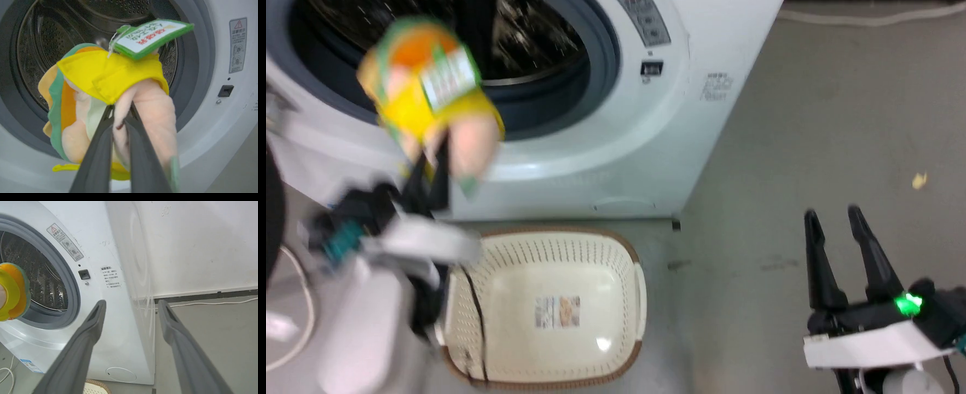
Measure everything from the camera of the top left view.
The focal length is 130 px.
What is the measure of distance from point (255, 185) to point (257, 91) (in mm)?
631

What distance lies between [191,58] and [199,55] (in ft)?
0.055

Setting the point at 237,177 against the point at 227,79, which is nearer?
the point at 227,79

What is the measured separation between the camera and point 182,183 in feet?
1.139

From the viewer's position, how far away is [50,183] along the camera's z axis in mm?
272

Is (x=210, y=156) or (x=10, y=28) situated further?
(x=210, y=156)

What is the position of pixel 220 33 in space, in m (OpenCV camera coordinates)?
(0.124, -0.086, 0.176)

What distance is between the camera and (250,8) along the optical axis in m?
0.161

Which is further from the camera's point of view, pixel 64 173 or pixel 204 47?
pixel 64 173

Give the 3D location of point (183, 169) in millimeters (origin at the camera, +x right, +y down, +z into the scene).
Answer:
(125, 170, 307)

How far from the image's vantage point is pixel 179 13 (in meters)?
0.157

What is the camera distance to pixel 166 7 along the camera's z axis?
6.75 inches

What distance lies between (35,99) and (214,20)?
342mm

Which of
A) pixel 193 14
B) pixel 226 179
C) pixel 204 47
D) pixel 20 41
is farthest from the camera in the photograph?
pixel 226 179

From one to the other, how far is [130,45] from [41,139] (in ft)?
0.767

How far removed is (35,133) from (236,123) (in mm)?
367

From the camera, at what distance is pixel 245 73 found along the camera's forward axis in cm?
21.5

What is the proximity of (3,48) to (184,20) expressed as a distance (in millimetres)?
242

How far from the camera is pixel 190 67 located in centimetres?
21.1

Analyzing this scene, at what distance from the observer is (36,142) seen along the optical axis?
0.727 feet

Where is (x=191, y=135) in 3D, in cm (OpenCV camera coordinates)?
(13.0, 8.1, 27.8)

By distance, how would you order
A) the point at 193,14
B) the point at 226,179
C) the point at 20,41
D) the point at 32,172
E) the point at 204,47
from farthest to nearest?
1. the point at 226,179
2. the point at 32,172
3. the point at 20,41
4. the point at 204,47
5. the point at 193,14

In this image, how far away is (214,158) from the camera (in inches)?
11.96
